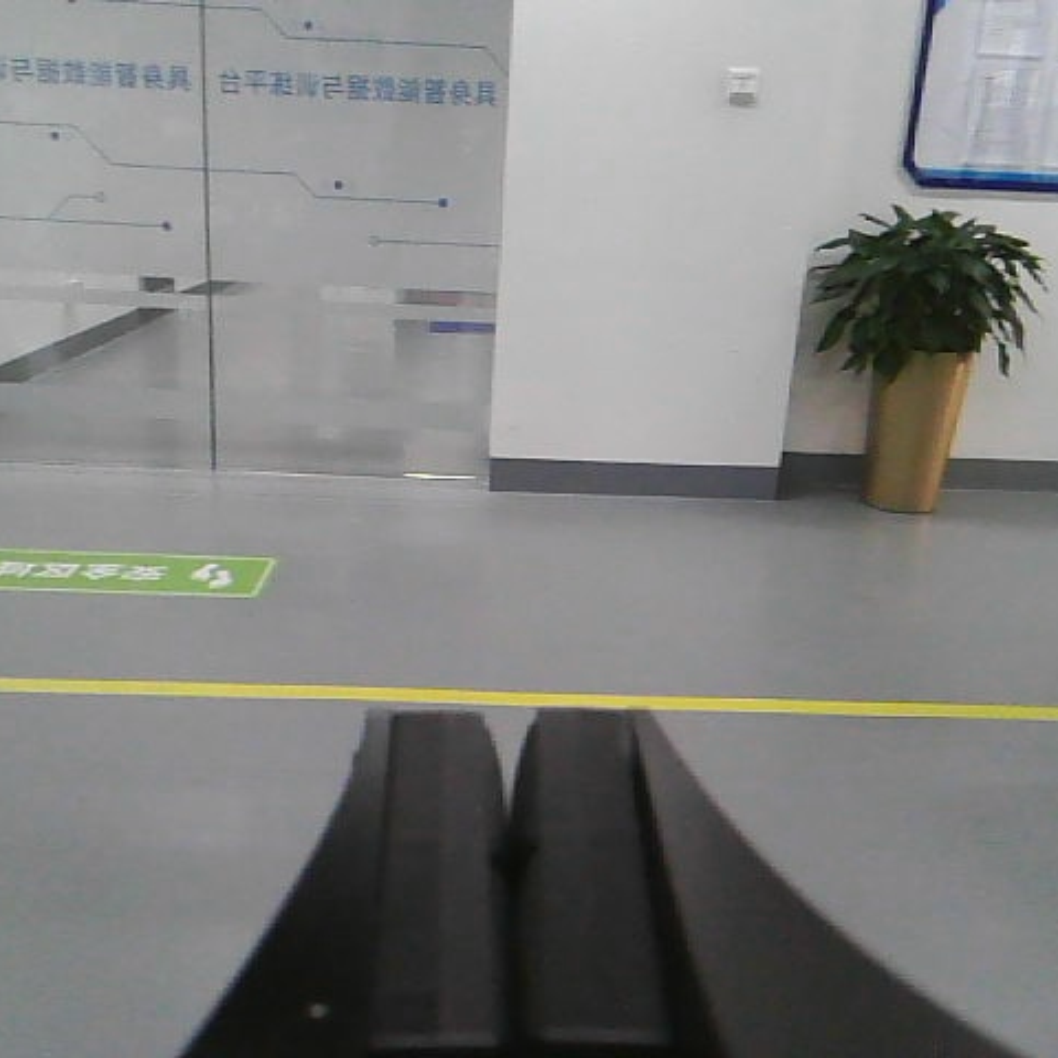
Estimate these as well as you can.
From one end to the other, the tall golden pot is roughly 0.51 metres.
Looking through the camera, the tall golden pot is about 3.45 metres away.
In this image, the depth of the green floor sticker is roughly 2.72 metres.
